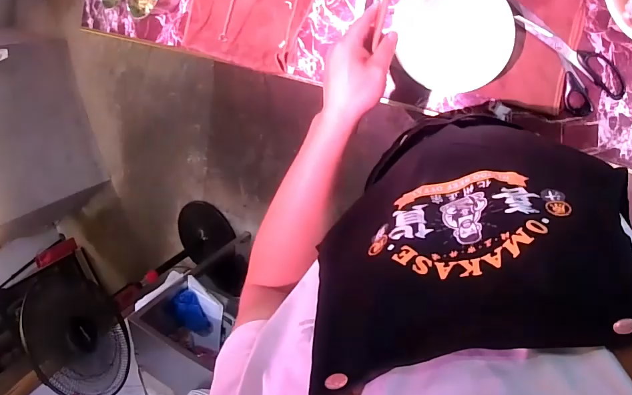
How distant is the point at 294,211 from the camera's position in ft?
1.56

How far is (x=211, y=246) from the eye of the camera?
206.8 centimetres

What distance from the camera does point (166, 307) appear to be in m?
1.53

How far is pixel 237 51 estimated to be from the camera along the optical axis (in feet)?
2.44

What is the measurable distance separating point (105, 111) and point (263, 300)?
220.7 centimetres

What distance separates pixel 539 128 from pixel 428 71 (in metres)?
0.20

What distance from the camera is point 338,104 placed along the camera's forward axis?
44.7 centimetres

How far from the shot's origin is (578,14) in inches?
18.64

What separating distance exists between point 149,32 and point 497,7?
752 mm

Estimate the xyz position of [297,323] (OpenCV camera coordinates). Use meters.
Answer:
(-0.018, 0.096, 0.306)

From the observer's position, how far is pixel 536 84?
536 millimetres

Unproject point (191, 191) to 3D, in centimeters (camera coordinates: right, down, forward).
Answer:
(-64.8, -1.4, 205.4)

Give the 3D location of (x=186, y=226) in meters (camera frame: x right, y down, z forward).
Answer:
(-0.708, 0.164, 2.137)

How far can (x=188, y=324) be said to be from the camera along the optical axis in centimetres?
151.9

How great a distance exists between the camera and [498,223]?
284 mm
